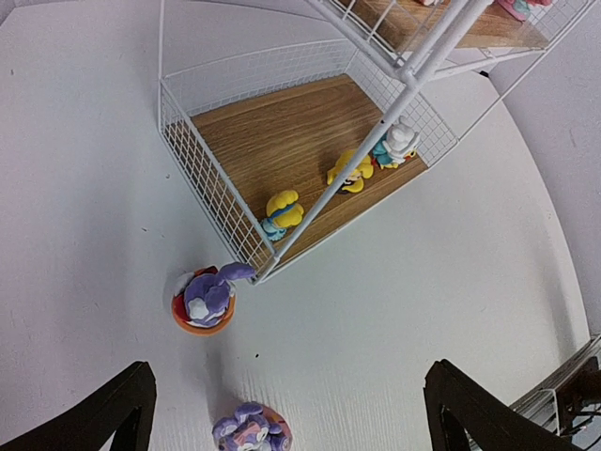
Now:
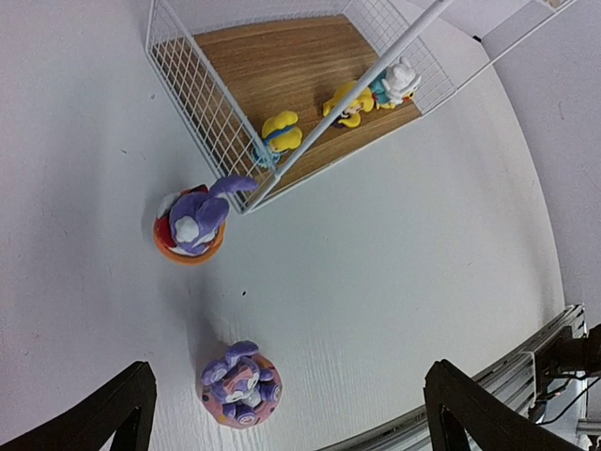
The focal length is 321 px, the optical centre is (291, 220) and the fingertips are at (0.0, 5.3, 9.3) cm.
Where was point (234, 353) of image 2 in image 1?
[242, 412]
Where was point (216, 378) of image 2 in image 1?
[226, 432]
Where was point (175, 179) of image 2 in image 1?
[191, 255]
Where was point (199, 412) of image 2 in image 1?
out of view
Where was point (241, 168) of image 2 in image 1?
[248, 246]
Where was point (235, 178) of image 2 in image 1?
[235, 268]
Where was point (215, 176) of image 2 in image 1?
[228, 250]
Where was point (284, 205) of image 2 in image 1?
[292, 273]
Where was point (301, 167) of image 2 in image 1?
[308, 237]
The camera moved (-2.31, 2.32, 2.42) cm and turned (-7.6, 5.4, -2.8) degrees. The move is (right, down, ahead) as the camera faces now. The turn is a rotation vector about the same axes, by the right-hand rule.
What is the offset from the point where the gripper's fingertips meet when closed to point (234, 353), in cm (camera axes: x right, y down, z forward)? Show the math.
Match in image 1: (242, 412)
Lens distortion: too large to triangulate
Depth ≈ 16.8 cm
Right of the camera ≈ -3.2 cm
Down from the camera ≈ 7.5 cm
From the fingertips = (right, down, depth) - fingertips = (-3.2, 7.5, 16.8) - (0.0, 5.3, 9.3) = (-3.2, 2.2, 7.5) cm
Between the fingers? no
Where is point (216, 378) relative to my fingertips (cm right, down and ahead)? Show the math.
Match in image 1: (226, 432)
Lens distortion: too large to triangulate
Depth ≈ 16.1 cm
Right of the camera ≈ -4.2 cm
Down from the camera ≈ 8.8 cm
From the fingertips = (right, down, depth) - fingertips = (-4.2, 8.8, 16.1) - (0.0, 5.3, 9.3) = (-4.2, 3.5, 6.8) cm
Between the fingers? no
